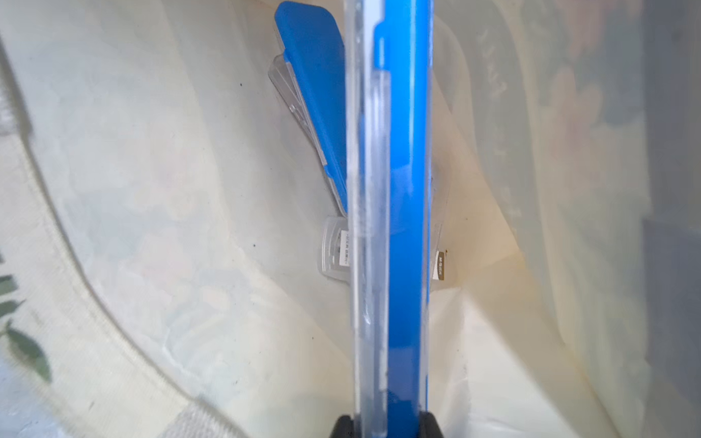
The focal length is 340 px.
measured depth of point (416, 24) (mm): 75
depth at point (365, 151) (mm): 79
measured depth of point (429, 9) (mm): 77
point (294, 91) camera distance (mm): 264
depth to point (363, 359) (mm): 83
point (395, 116) distance from lens (mm): 77
viewer distance to point (382, 190) (mm): 80
